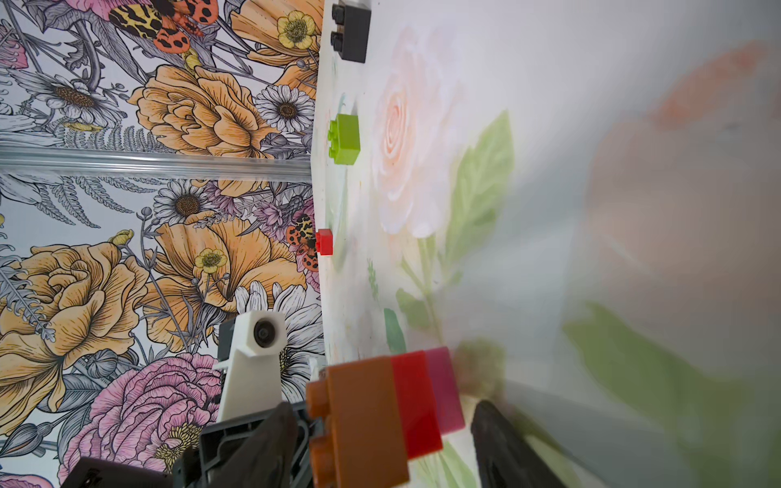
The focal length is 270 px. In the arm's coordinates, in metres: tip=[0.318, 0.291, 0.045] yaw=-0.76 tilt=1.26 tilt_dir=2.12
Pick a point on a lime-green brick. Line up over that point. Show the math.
Lime-green brick: at (343, 129)
Where the gripper would land: (385, 410)
Offset right in the image ≈ -0.184 m
Offset up in the image ≈ 0.120 m
Image right, in the arm's axes = (cos(yaw), sin(yaw)) = (cos(-0.76), sin(-0.76)) = (0.725, -0.689)
Image up, in the arm's axes = (-sin(yaw), cos(yaw)) = (0.689, 0.725)
Move = offset right × image right + offset up × image up = -0.184 × (0.725, -0.689) + 0.120 × (0.689, 0.725) = (-0.051, 0.214) m
Target = tip + move = (0.318, 0.291) + (-0.051, 0.214) = (0.267, 0.505) m
Length of the move = √((-0.051)² + 0.214²) = 0.220 m
Lined up before moving (within 0.02 m)? 0.220 ≥ 0.02, so no
